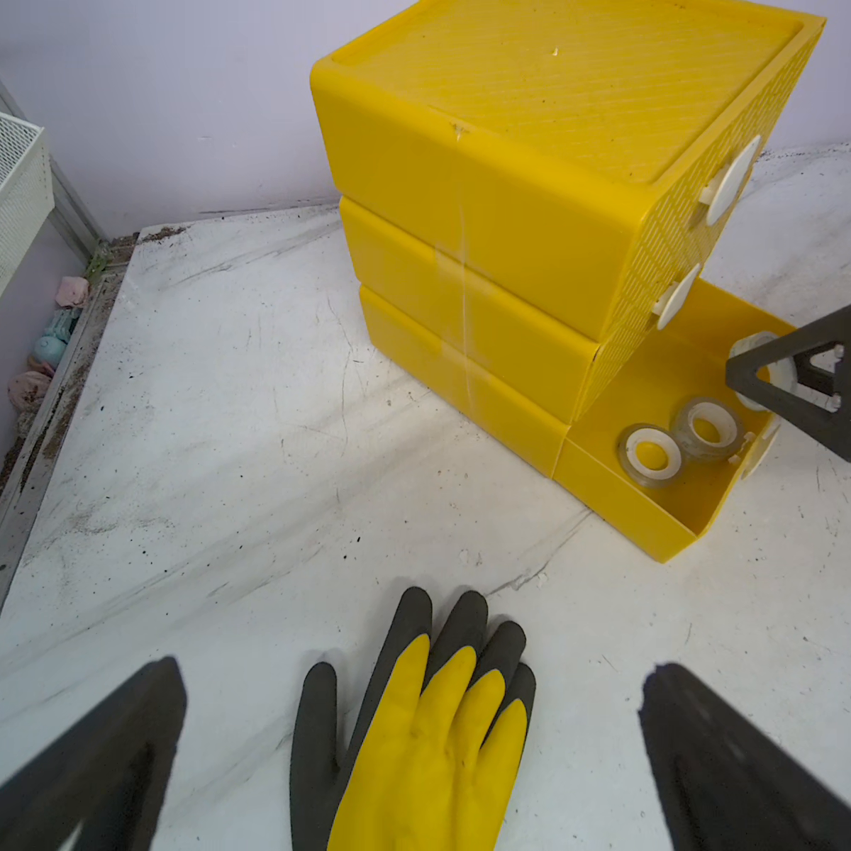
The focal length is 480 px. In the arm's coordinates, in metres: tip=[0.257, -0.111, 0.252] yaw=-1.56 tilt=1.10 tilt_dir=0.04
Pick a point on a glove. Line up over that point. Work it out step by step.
Glove: pixel (433, 751)
Going straight down, the gripper lands at: (444, 756)
Error right in the image ≈ -0.006 m
Error up in the image ≈ 0.002 m
Image right, in the arm's axes = (cos(yaw), sin(yaw)) = (cos(-1.56), sin(-1.56)) = (0.011, -1.000)
Image up, in the arm's axes = (-sin(yaw), cos(yaw)) = (1.000, 0.011)
Move = error right * image right + error up * image up = -0.006 * (0.011, -1.000) + 0.002 * (1.000, 0.011) = (0.002, 0.006) m
Target = tip + move = (0.257, -0.111) + (0.002, 0.006) = (0.259, -0.105) m
Length of the move = sqrt(0.002^2 + 0.006^2) = 0.006 m
Lined up already (within 0.02 m)? 0.006 < 0.02, so yes
